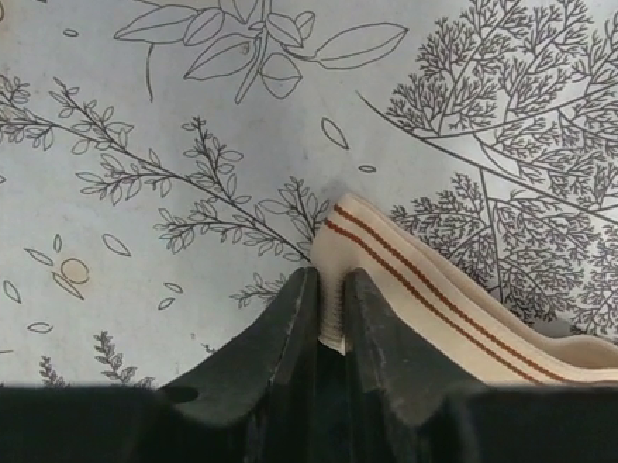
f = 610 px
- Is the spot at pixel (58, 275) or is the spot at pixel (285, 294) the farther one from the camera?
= spot at pixel (58, 275)
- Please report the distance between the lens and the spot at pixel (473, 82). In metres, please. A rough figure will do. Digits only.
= 0.13
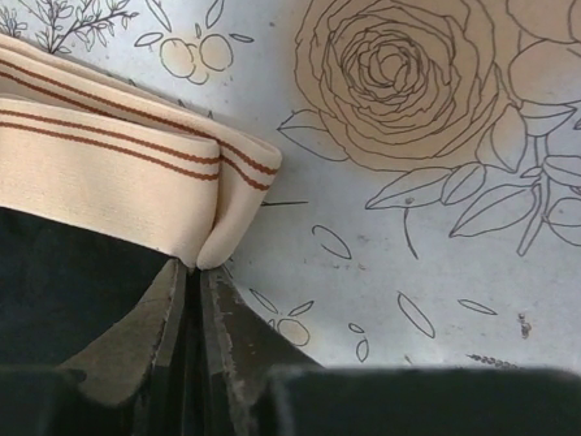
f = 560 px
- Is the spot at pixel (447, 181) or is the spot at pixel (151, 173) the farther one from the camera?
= spot at pixel (151, 173)
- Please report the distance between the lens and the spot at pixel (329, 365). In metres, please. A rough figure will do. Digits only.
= 0.15
